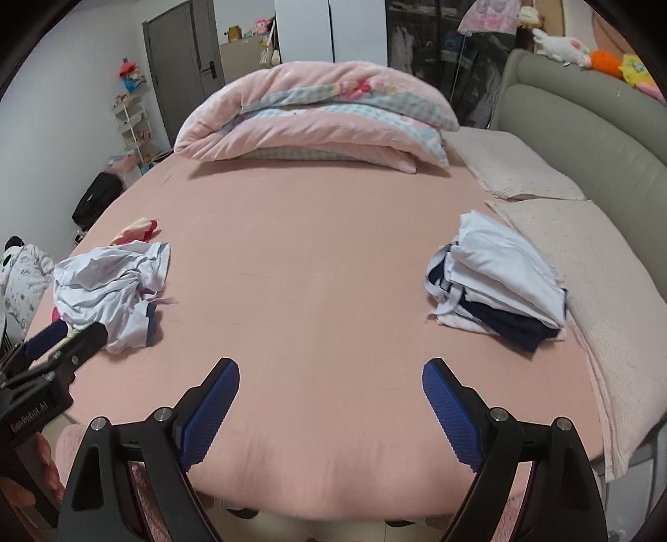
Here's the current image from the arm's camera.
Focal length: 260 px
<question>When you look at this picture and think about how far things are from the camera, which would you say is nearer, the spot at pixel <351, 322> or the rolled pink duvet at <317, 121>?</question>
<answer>the spot at pixel <351, 322></answer>
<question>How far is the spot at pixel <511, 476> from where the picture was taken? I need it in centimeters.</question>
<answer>~4.4 cm</answer>
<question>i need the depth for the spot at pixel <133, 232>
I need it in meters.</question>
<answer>~0.523 m</answer>
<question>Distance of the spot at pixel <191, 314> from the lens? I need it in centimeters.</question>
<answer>~39.9 cm</answer>
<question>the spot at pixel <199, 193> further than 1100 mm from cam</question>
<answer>no</answer>
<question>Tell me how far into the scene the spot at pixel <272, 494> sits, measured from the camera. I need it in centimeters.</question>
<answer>~22.2 cm</answer>
